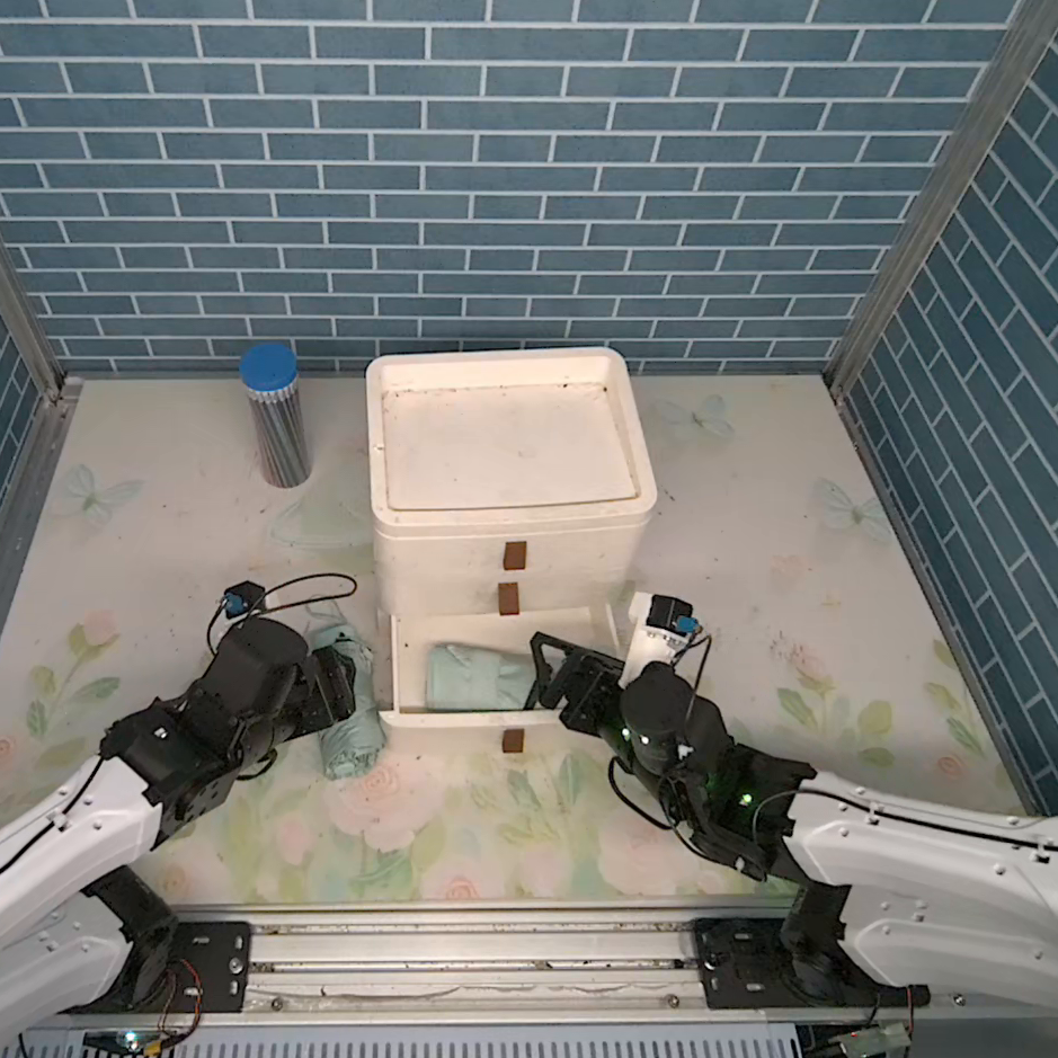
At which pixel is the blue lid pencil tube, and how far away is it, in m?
(268, 372), 0.961 m
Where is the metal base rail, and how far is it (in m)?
(309, 969), 0.767 m
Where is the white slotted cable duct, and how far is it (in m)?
(682, 1055), 0.716 m
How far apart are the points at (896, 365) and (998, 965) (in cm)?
82.0
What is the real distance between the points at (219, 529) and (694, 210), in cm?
73.2
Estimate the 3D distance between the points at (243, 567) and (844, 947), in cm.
71.5
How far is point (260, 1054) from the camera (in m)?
0.716
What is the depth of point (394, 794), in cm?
85.5
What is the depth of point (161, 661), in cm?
96.2
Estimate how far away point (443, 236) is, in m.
1.082
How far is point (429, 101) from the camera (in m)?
0.949
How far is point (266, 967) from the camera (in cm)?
76.7
